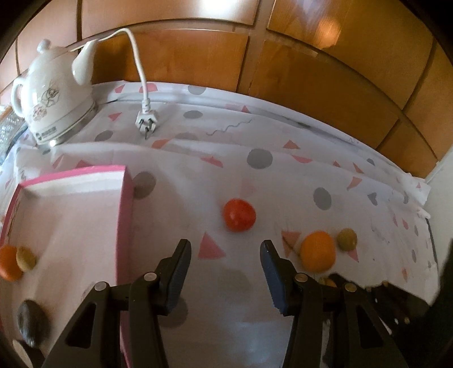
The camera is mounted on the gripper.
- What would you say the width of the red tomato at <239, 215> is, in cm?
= 2.8
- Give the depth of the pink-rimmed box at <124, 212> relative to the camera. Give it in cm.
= 12.3
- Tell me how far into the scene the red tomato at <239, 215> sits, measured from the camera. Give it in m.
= 0.145
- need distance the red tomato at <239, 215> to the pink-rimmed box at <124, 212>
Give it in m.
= 0.095
